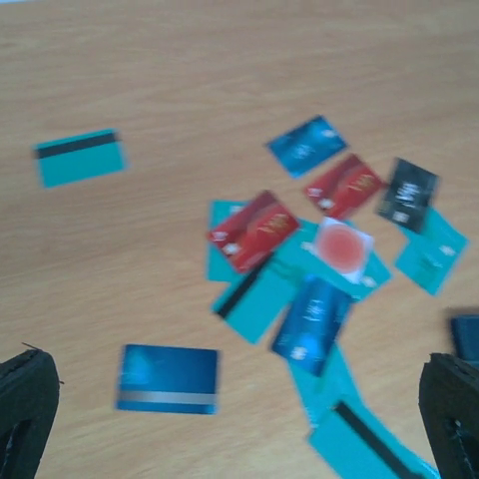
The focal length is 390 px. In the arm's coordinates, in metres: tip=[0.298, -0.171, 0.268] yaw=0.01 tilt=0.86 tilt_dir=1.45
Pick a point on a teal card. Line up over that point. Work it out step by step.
Teal card: pixel (320, 391)
Spot straight below the gripper: (193, 393)
Error right in the image: about 0.113 m
Error up in the image: about 0.003 m
Image right, in the arm's axes = (cos(yaw), sin(yaw)) = (cos(0.01), sin(0.01)) = (1.000, 0.010)
Image up, in the arm's axes = (-sin(yaw), cos(yaw)) = (-0.010, 1.000)
Move = error right * image right + error up * image up = 0.113 * (1.000, 0.010) + 0.003 * (-0.010, 1.000) = (0.113, 0.004) m
Target = tip + move = (0.298, -0.171) + (0.113, 0.004) = (0.411, -0.167) m
Length of the move = sqrt(0.113^2 + 0.004^2) = 0.113 m
Lined up already (within 0.02 m)? 0.113 >= 0.02, so no
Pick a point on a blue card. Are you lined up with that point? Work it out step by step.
Blue card: pixel (163, 378)
Spot straight below the gripper: (193, 393)
Error right in the image: about -0.027 m
Error up in the image: about 0.010 m
Image right, in the arm's axes = (cos(yaw), sin(yaw)) = (cos(0.01), sin(0.01)) = (1.000, 0.010)
Image up, in the arm's axes = (-sin(yaw), cos(yaw)) = (-0.010, 1.000)
Move = error right * image right + error up * image up = -0.027 * (1.000, 0.010) + 0.010 * (-0.010, 1.000) = (-0.027, 0.010) m
Target = tip + move = (0.298, -0.171) + (-0.027, 0.010) = (0.271, -0.161) m
Length of the move = sqrt((-0.027)^2 + 0.010^2) = 0.029 m
Lined up (within 0.02 m)? 0.029 >= 0.02, so no
